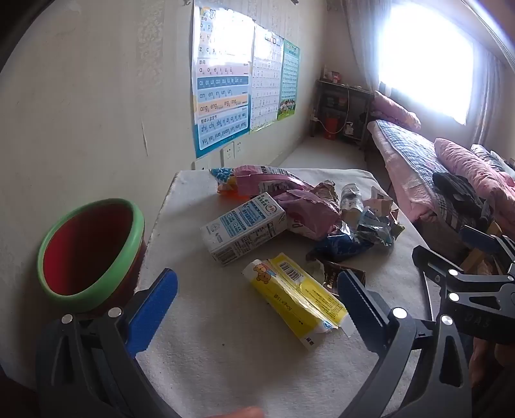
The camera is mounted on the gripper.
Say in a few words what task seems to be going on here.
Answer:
Clearing or sorting empty packaging
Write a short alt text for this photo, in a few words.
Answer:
Robot grippers at a table of crumpled packaging
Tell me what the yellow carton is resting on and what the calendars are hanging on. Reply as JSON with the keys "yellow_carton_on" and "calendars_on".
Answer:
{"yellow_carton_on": "table", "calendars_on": "wall"}
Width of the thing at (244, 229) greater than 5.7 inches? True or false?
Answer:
false
